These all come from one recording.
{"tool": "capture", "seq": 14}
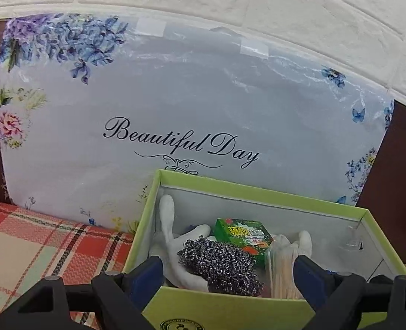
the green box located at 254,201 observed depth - 31.7 cm
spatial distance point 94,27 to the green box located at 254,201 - 26.6 cm
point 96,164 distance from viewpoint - 31.0 cm
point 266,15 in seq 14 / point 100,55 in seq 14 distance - 17.8 cm
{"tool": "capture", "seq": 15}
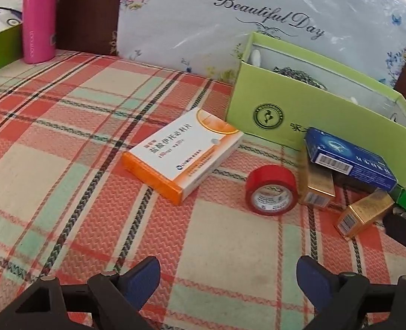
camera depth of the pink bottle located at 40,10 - 35.6 cm
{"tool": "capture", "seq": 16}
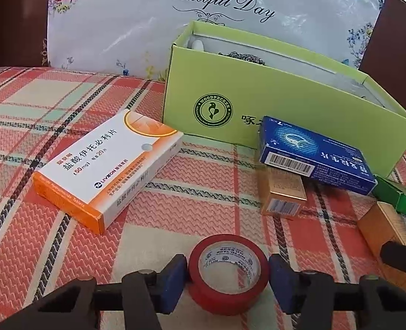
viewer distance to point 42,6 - 32.0 cm
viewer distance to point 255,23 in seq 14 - 26.8 cm
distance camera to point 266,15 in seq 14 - 26.4 cm
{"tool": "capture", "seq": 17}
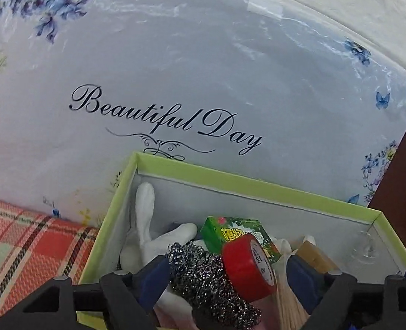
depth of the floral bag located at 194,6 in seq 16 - 33.4 cm
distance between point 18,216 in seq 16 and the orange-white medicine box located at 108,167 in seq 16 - 7.7 cm
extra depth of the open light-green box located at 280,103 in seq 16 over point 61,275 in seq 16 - 10.6 cm
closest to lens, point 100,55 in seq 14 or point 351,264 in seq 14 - Point 100,55 in seq 14
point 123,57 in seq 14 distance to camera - 26.1 cm
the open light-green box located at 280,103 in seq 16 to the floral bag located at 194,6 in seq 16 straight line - 20.1 cm
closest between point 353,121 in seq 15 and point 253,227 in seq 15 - Point 253,227 in seq 15
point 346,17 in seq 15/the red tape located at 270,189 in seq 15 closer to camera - The red tape located at 270,189 in seq 15
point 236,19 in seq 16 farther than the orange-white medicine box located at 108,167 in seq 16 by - 15.2 cm
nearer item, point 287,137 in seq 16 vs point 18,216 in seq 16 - Point 18,216 in seq 16
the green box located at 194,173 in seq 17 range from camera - 24.8 cm
